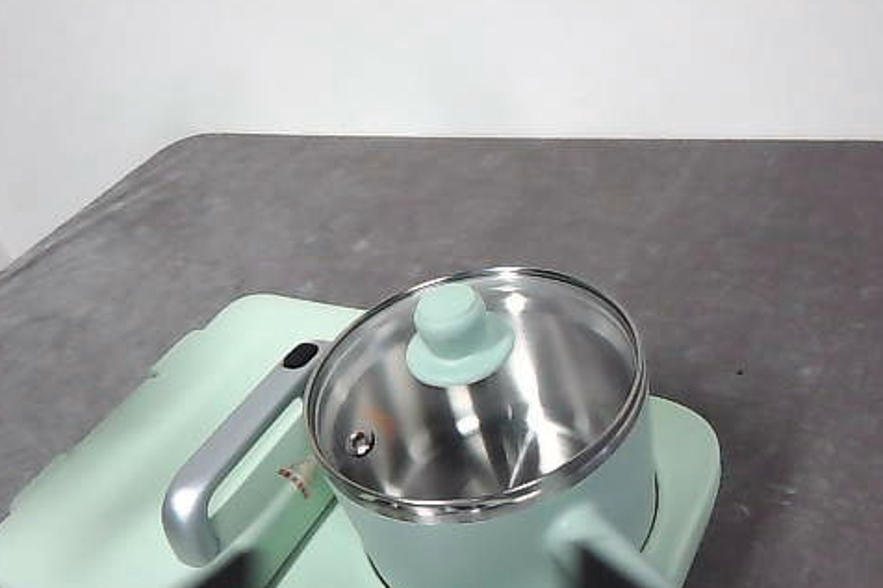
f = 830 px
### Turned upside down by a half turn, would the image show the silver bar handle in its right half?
yes

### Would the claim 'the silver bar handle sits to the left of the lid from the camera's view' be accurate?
yes

